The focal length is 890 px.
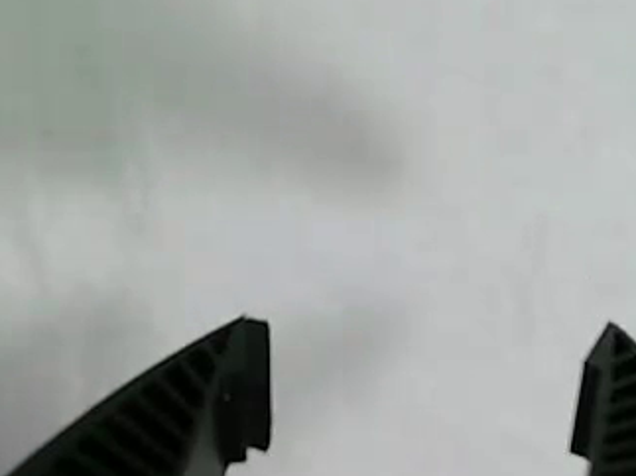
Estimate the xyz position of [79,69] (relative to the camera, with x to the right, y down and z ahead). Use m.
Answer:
(-0.037, -0.026, 0.138)

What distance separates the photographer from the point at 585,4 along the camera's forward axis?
0.136 metres

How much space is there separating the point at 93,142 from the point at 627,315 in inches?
3.89

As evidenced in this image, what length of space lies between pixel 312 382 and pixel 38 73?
0.243 ft

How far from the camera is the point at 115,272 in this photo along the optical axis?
15.5 centimetres

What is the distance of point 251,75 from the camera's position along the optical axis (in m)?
0.139

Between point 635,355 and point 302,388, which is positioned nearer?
point 635,355

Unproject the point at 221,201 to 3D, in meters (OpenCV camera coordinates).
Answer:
(-0.016, -0.006, 0.149)

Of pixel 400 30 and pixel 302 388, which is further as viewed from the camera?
pixel 302 388

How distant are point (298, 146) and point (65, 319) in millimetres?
53

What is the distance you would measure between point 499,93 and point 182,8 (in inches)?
2.02

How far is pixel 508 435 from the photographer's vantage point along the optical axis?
175mm

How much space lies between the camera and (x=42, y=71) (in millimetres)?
138

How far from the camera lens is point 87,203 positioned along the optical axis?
149 mm

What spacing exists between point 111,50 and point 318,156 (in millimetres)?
37

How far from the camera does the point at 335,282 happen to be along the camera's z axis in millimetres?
157

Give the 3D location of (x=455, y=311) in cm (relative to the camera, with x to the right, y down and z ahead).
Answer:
(2.5, 1.3, 16.1)

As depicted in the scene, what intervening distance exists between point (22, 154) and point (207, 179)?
0.030 m

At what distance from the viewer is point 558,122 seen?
0.145 m

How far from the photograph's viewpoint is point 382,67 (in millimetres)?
139

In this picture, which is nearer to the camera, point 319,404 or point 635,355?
point 635,355
